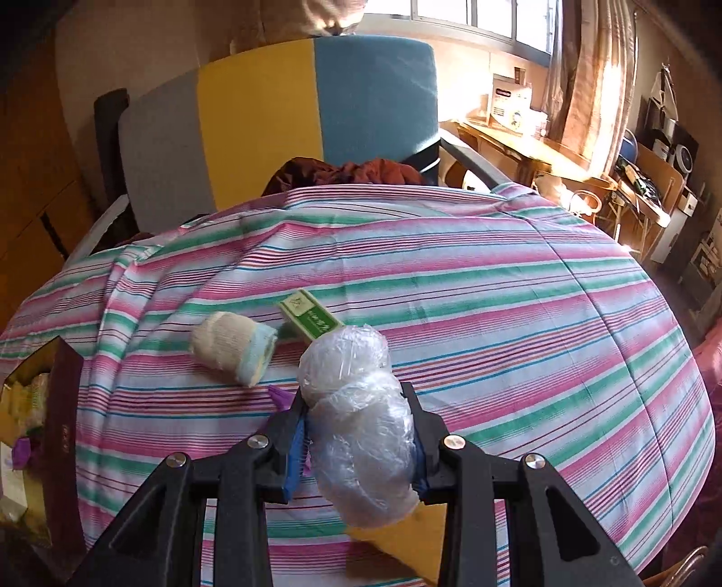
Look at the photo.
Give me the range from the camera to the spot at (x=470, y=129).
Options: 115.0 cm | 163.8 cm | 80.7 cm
80.7 cm
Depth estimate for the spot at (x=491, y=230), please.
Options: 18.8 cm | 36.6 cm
36.6 cm
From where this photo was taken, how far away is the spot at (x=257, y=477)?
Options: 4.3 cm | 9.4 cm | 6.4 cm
6.4 cm
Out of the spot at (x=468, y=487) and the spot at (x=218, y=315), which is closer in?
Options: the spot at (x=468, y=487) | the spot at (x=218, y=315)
the spot at (x=468, y=487)
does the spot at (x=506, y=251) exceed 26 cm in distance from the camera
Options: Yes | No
Yes
